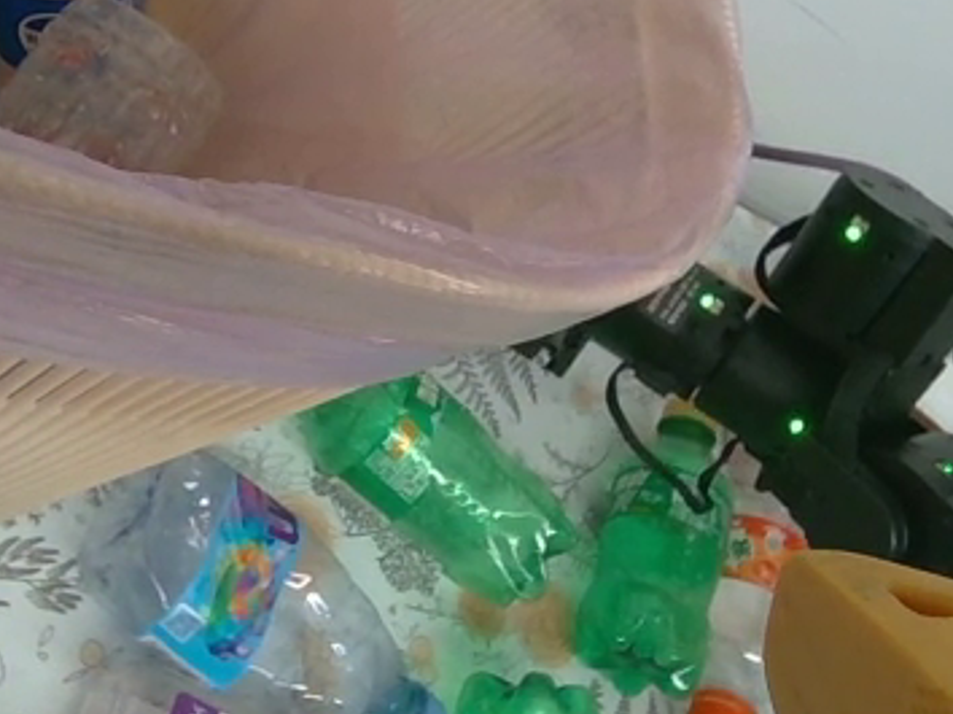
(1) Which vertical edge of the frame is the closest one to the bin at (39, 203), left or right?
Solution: left
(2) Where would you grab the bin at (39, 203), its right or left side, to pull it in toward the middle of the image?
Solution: right
